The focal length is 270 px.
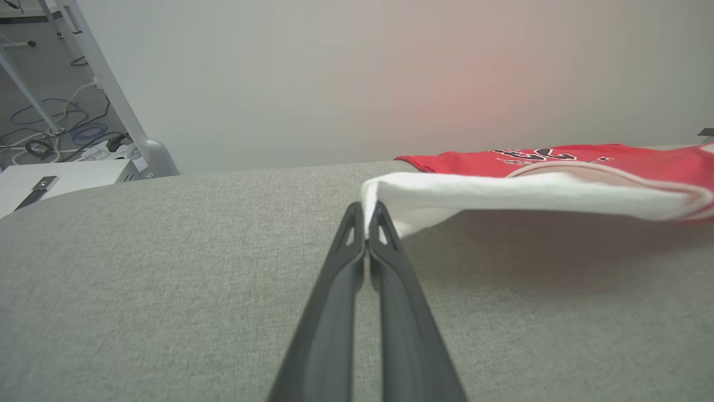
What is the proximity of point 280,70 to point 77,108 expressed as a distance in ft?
3.738

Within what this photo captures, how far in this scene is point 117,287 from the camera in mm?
167

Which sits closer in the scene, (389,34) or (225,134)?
(389,34)

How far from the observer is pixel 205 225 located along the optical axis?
0.676 ft

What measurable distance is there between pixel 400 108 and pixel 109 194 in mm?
401

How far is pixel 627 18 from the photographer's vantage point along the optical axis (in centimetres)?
37.8

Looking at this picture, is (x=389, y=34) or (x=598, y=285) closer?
(x=598, y=285)

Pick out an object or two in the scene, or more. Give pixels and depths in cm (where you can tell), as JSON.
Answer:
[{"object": "pale wall", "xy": [363, 72], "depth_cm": 41.6}, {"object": "metal frame leg", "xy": [106, 84]}, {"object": "floor", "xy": [39, 84]}]

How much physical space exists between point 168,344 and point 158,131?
17.36 inches

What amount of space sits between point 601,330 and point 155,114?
0.594 metres

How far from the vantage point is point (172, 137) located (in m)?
0.473

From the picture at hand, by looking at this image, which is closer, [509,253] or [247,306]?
[247,306]

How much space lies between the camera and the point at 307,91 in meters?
0.432

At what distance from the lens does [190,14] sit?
34.6cm

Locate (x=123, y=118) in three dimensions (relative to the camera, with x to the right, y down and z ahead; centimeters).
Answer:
(-38.7, -12.3, 44.3)

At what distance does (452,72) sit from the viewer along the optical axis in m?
0.425

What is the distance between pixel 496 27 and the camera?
0.382 meters

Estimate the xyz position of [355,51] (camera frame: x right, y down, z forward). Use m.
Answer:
(0.000, -0.203, 0.394)
